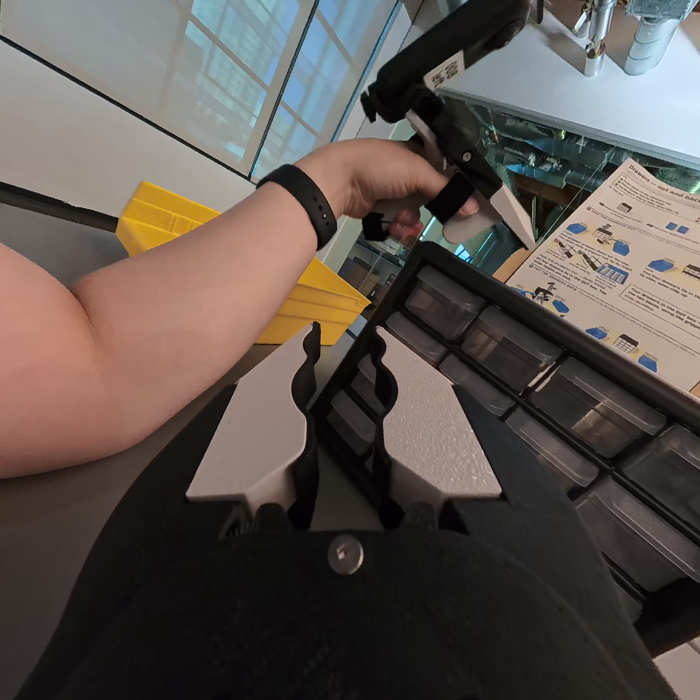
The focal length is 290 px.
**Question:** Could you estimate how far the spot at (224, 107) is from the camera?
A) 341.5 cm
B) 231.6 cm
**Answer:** B

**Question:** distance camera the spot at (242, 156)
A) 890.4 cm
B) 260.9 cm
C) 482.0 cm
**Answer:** B

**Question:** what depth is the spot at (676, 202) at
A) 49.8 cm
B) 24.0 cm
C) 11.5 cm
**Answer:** A

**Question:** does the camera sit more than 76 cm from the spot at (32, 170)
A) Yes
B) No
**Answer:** A

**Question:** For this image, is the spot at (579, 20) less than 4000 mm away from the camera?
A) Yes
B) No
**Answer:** A

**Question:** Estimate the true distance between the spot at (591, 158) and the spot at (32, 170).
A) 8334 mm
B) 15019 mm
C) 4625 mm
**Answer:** C

